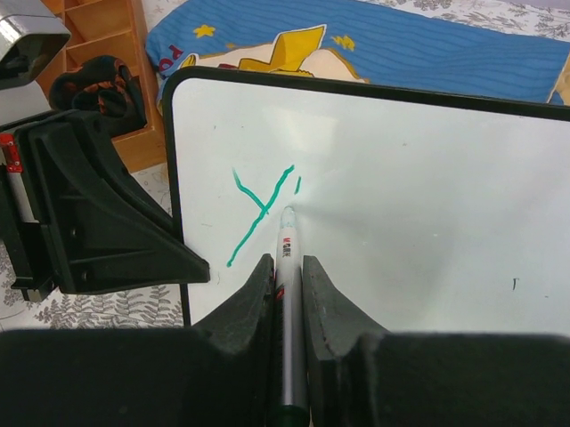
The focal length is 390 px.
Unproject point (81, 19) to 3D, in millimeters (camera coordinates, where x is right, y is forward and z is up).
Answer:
(-269, 512, 257)

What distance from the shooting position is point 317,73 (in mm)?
432

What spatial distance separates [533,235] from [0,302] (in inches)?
16.91

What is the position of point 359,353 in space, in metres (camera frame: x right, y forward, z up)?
(0.006, 0.031, -0.012)

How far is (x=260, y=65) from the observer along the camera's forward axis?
1.473ft

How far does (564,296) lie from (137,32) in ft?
1.588

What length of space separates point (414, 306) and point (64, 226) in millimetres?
201

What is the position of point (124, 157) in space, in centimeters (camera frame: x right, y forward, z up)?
(-16.3, 39.3, 5.7)

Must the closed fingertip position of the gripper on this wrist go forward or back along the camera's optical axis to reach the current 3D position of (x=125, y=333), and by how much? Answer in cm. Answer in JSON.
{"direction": "back", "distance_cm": 11.6}

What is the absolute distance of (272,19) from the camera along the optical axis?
496 millimetres

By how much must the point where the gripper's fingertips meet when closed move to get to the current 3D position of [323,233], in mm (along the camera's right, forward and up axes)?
(19, 62, 9)

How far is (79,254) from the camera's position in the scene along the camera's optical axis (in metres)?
0.226

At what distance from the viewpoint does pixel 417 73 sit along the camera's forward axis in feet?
1.368

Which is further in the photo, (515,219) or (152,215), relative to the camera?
(152,215)

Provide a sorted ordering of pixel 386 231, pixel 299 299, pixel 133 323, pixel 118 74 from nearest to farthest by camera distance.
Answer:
pixel 299 299
pixel 386 231
pixel 133 323
pixel 118 74

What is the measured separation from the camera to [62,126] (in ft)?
0.673

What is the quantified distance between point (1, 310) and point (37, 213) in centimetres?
21.8

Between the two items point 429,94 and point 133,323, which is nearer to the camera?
point 429,94

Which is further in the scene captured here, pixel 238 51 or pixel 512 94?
pixel 238 51

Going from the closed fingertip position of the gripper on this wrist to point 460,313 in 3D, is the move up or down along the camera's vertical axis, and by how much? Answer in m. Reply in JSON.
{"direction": "down", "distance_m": 0.035}

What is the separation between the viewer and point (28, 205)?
204mm

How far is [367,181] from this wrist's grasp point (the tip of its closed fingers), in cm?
6.8

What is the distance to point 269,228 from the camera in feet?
0.720

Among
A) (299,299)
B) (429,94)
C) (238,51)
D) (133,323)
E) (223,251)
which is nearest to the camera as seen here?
(299,299)

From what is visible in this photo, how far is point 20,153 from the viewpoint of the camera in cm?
19.2

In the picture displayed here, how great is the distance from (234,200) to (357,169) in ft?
0.234

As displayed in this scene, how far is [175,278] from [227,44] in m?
0.340
